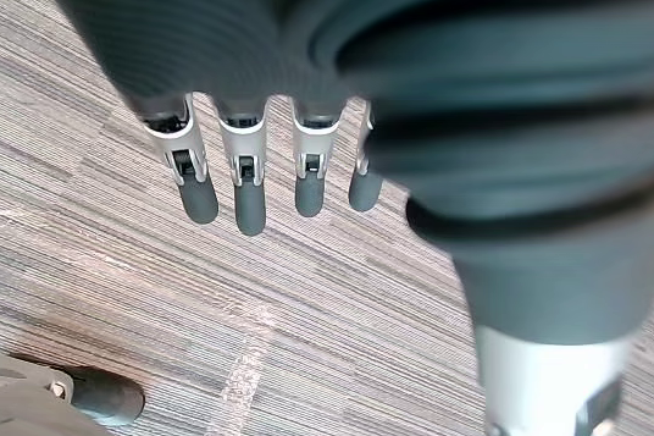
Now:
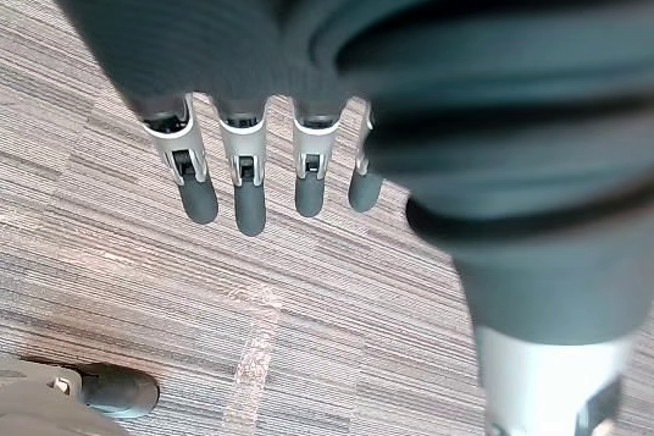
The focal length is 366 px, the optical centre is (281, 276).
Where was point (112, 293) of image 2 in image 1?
[109, 297]
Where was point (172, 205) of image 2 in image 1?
[177, 216]
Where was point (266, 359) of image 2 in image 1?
[255, 378]
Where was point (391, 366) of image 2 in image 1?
[379, 396]
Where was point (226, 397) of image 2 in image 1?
[211, 413]
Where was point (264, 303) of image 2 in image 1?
[258, 320]
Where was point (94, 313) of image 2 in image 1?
[88, 315]
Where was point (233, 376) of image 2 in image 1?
[220, 392]
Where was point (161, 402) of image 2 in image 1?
[145, 412]
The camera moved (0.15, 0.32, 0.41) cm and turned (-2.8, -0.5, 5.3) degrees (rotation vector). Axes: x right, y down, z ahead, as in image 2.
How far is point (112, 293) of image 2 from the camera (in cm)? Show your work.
In image 1: (109, 297)
Lens distortion: small
With the camera's turn undone = (109, 297) rotated by (2.8, 0.5, -5.3) degrees = (115, 295)
Shift in x = 115 - 112 = 3 px, too small to triangulate
Depth ~ 52.4 cm
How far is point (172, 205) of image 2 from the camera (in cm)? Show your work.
In image 1: (177, 216)
Lens distortion: small
With the camera's turn undone = (177, 216) rotated by (2.8, 0.5, -5.3) degrees = (174, 207)
Shift in x = 174 - 172 = 2 px, too small to triangulate
Depth ~ 56.5 cm
